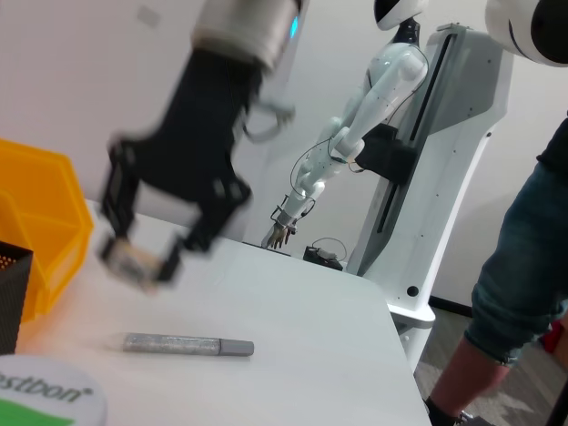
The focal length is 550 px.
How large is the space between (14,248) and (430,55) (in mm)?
1891

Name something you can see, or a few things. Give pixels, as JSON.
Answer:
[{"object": "tiny beige-tan rectangular eraser", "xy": [130, 259]}]

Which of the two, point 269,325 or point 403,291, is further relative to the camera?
point 403,291

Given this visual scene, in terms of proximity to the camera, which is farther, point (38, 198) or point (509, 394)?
point (509, 394)

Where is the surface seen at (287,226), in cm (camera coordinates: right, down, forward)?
(1.2, 4.8, 202.0)

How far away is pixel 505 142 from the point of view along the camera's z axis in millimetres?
2806

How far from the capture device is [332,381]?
19.58 inches

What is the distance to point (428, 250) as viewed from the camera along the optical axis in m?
2.025

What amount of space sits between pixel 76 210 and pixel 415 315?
1.738m

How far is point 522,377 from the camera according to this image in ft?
8.915

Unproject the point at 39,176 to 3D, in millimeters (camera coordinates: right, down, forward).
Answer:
(-219, -33, 498)

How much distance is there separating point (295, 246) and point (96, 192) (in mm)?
2030

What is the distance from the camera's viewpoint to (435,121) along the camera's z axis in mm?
1948

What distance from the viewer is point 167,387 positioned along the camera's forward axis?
16.54 inches

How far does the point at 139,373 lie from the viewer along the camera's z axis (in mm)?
426

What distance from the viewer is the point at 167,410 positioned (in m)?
0.396

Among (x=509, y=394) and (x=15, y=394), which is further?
(x=509, y=394)

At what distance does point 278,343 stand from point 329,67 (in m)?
2.160
